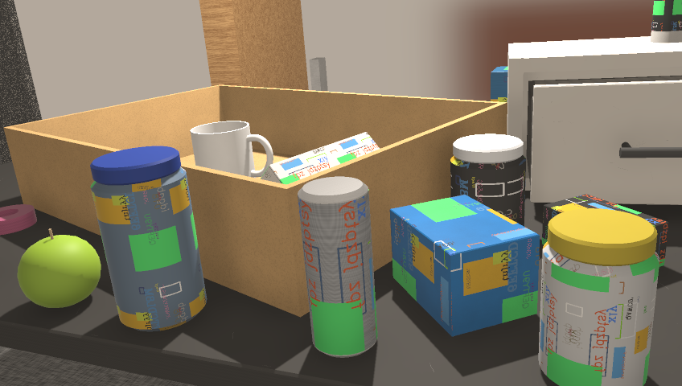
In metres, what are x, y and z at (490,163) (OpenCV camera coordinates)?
(0.156, -0.031, 0.613)

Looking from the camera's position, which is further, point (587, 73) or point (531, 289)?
point (587, 73)

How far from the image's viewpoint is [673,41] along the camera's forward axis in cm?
78.0

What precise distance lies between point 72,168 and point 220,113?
1.421 feet

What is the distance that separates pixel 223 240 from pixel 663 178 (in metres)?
0.48

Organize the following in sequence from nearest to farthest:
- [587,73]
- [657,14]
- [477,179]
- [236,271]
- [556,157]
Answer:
[236,271]
[477,179]
[556,157]
[657,14]
[587,73]

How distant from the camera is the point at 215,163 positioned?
2.766 feet

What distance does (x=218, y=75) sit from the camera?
207.2 cm

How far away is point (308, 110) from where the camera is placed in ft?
3.27

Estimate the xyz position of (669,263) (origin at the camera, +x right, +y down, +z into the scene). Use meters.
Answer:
(0.316, 0.068, 0.567)

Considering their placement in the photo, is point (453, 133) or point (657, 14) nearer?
point (453, 133)

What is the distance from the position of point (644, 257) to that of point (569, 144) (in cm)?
32.7

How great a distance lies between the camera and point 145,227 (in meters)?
0.48

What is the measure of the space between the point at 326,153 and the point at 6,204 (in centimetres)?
54.7

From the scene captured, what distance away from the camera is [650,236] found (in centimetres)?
36.2

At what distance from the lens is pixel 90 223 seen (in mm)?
761

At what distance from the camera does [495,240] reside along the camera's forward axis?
1.540 ft
